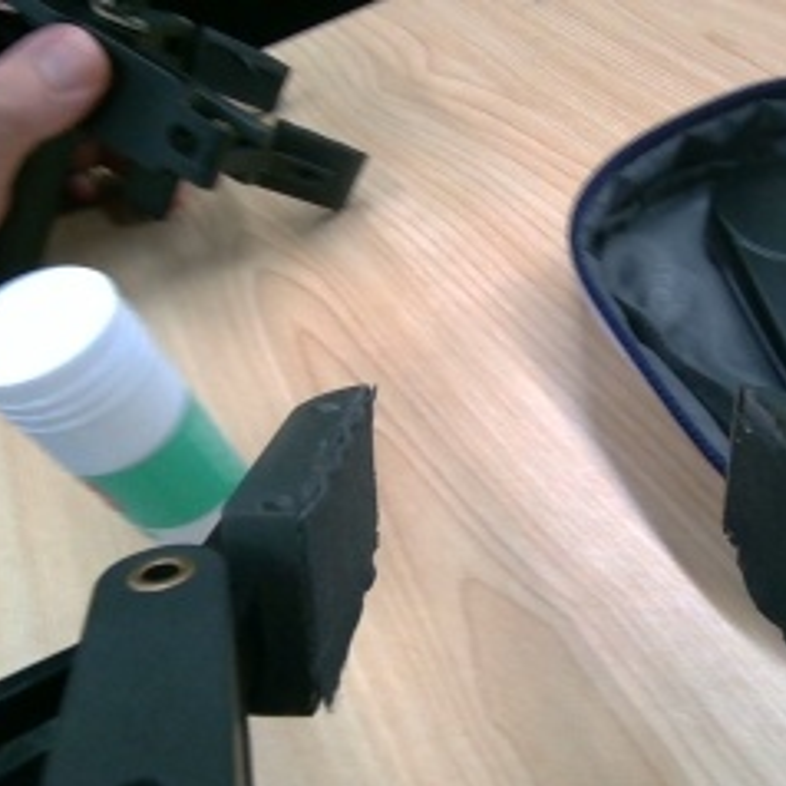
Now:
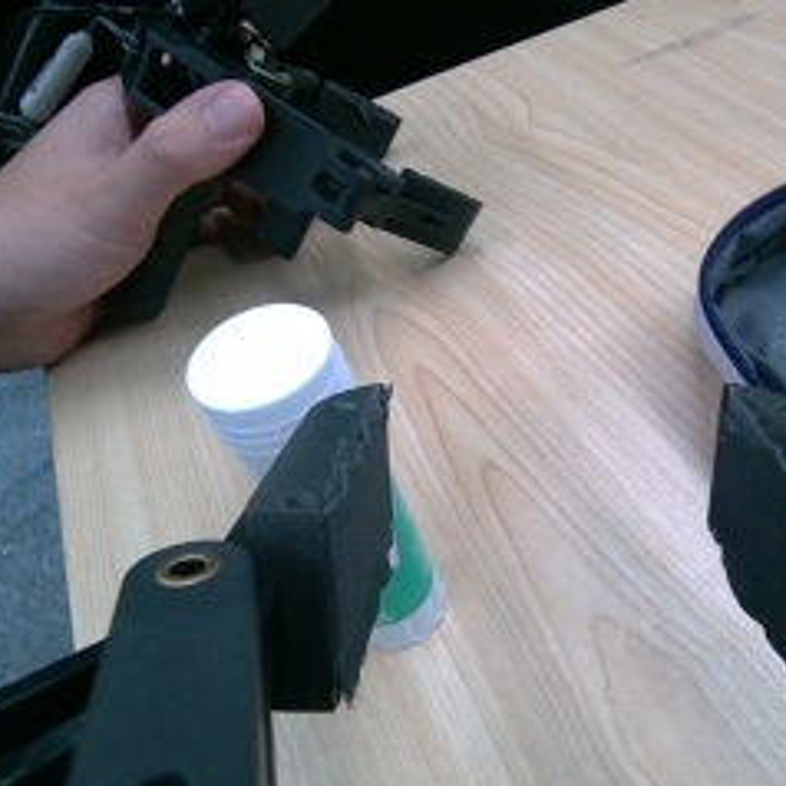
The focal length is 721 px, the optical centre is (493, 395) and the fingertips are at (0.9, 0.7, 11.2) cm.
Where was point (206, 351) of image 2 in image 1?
out of view
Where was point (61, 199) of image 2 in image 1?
out of view
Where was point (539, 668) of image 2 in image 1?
[407, 635]
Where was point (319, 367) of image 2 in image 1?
[99, 332]
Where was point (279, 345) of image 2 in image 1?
[58, 313]
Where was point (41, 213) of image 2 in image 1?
out of view
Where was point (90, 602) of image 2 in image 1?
out of view
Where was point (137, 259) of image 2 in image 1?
out of view
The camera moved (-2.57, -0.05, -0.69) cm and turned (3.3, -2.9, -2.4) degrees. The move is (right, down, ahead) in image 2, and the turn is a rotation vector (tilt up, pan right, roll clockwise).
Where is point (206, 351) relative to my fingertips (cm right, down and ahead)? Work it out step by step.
Same point in image 1: out of view, so can't triangulate
Depth ~ 12.5 cm
Right of the camera = (x - centre x) * depth / focal length = (206 - 493) * 12.5 / 721 = -5.0 cm
Down from the camera = (y - centre y) * depth / focal length = (351 - 395) * 12.5 / 721 = -0.8 cm
From the fingertips = (right, down, depth) - fingertips = (-5.0, -0.8, 12.5) - (0.9, 0.7, 11.2) = (-5.9, -1.5, 1.3) cm
Between the fingers? no
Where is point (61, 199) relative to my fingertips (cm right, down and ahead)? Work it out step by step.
Same point in image 1: out of view, so can't triangulate
Depth ~ 23.6 cm
Right of the camera ~ -14.3 cm
Down from the camera ~ -6.5 cm
From the fingertips = (right, down, depth) - fingertips = (-14.3, -6.5, 23.6) - (0.9, 0.7, 11.2) = (-15.2, -7.2, 12.4) cm
Between the fingers? no
